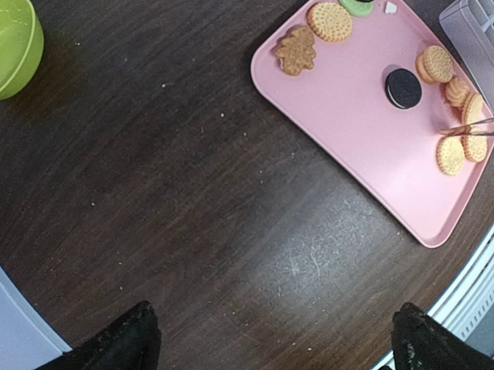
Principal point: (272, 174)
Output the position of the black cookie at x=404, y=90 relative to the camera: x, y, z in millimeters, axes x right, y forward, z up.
(145, 284, 94)
